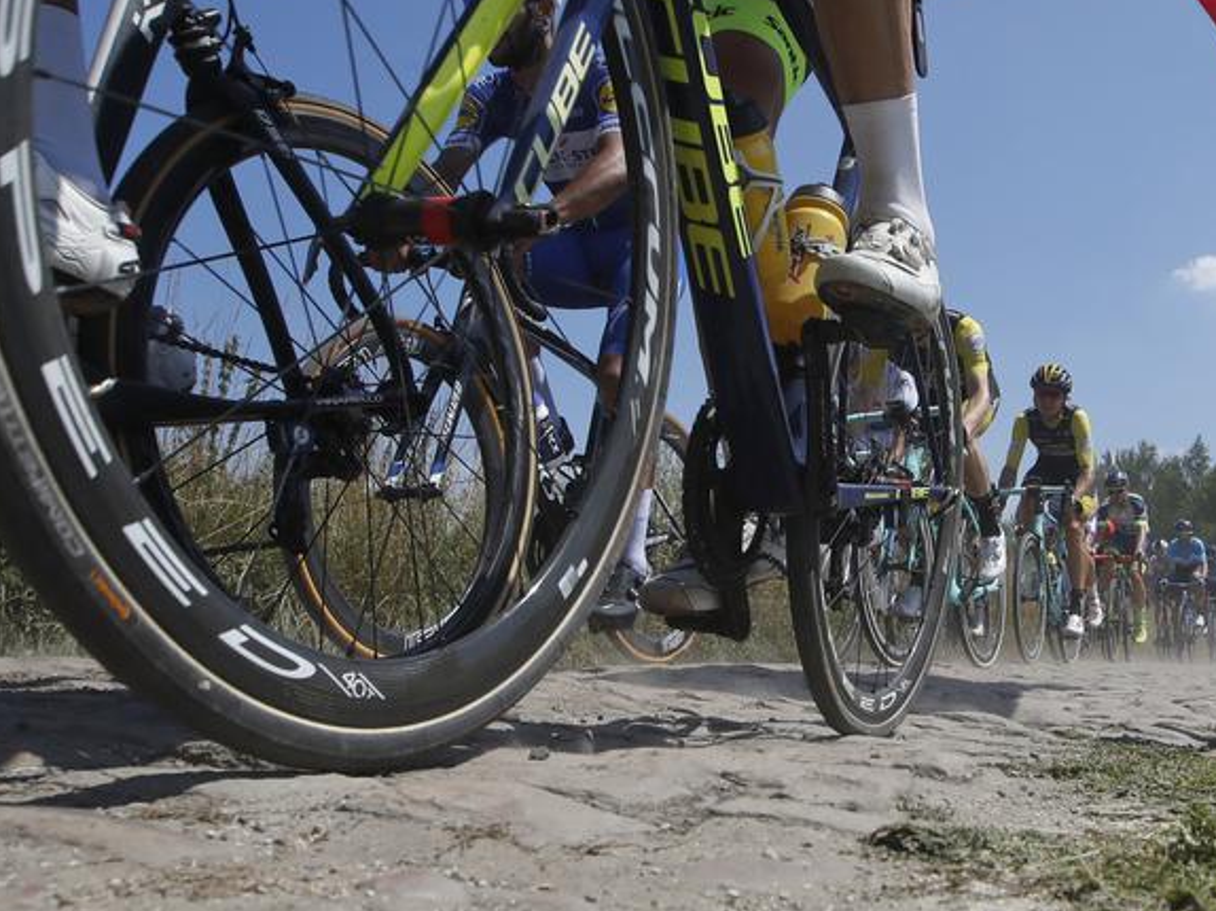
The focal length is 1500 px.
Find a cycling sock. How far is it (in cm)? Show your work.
Position in the image: (64, 100)
Edge pixels: (49, 5), (83, 189)
Span in pixels = √((83 − 49)² + (189 − 5)²) = 187 px
True span ≈ 14.5 cm
Distance = focal length × true span / span in pixels = 1500 × 14.5 / 187 = 116.3 cm
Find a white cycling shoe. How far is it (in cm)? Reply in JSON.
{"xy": [60, 219], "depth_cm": 107.0}
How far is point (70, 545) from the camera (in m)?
0.916
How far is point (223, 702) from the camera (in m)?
0.998
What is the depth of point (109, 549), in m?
0.939
